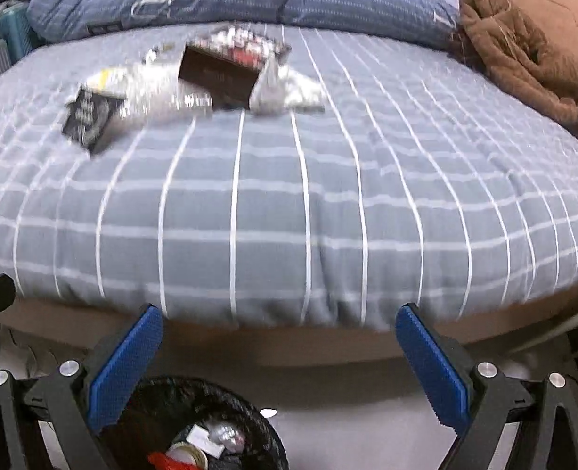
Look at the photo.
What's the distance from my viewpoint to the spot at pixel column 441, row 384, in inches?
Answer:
Somewhere near 2.8 in.
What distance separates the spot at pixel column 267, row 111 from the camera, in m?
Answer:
Depth: 0.269 m.
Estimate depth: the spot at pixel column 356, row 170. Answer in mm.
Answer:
The depth is 225 mm.
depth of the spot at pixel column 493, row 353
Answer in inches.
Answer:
24.4 in, roughly.
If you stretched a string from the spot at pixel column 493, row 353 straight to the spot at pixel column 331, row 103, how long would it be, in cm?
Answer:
roughly 78.1 cm
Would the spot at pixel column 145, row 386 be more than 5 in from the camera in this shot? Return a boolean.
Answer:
True
